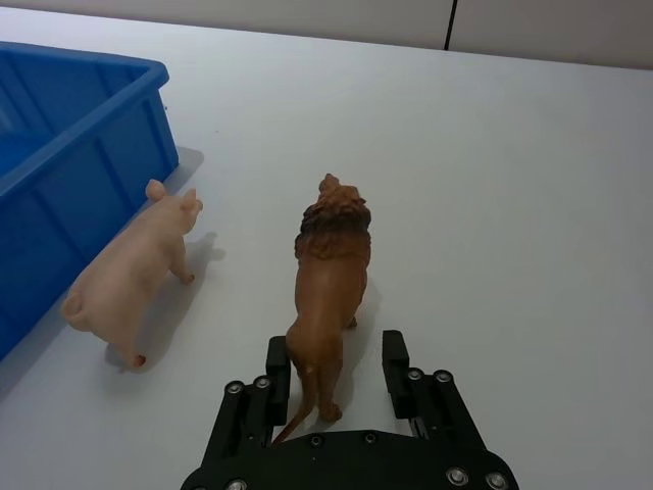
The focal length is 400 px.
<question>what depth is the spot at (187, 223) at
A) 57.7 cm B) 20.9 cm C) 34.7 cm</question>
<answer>B) 20.9 cm</answer>
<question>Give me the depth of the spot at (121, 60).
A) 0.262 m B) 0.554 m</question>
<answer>A) 0.262 m</answer>
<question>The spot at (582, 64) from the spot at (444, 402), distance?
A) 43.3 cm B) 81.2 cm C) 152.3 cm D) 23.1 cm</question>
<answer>A) 43.3 cm</answer>
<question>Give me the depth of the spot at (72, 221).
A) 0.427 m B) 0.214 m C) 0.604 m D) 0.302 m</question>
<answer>B) 0.214 m</answer>
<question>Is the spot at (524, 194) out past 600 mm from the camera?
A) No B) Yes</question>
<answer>A) No</answer>
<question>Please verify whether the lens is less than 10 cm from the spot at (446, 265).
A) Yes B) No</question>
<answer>B) No</answer>
